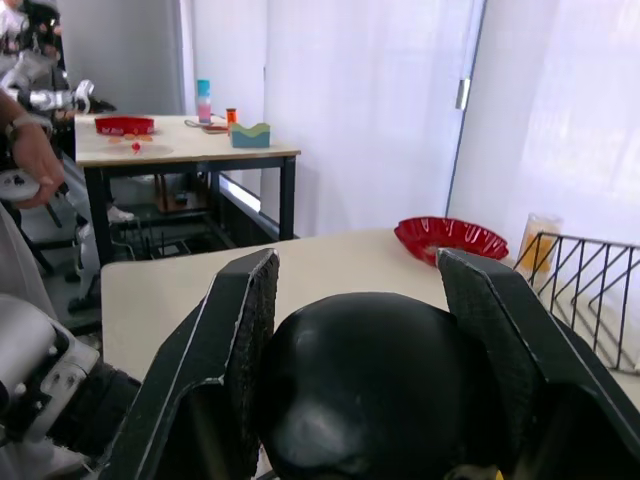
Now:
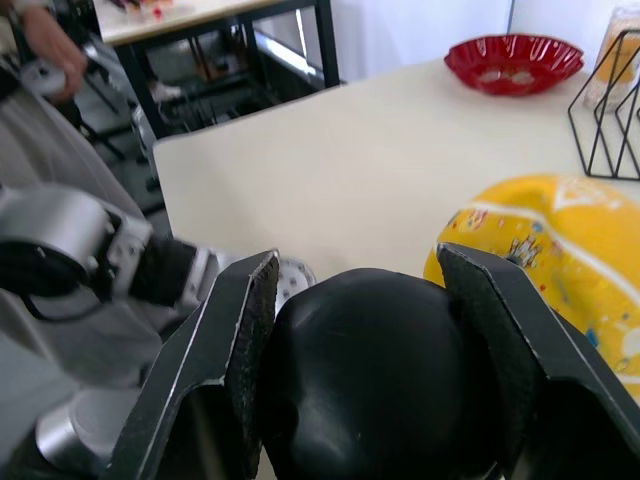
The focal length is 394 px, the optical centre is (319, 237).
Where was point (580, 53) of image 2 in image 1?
[505, 243]
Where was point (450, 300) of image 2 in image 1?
on the gripper
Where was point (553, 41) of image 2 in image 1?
[483, 229]
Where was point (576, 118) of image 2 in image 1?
hidden
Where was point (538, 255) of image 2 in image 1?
hidden
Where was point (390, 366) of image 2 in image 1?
on the gripper
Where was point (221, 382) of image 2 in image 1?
on the gripper
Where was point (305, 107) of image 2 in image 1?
hidden
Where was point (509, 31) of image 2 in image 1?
[445, 215]
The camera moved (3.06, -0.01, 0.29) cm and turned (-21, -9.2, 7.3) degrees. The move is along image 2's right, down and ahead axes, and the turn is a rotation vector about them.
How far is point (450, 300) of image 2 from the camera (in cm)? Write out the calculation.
Match in image 1: it moves with the camera, so can't triangulate
Depth ≈ 8.4 cm
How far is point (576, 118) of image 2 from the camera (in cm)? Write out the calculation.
Match in image 1: hidden, so can't triangulate
Depth ≈ 59.9 cm
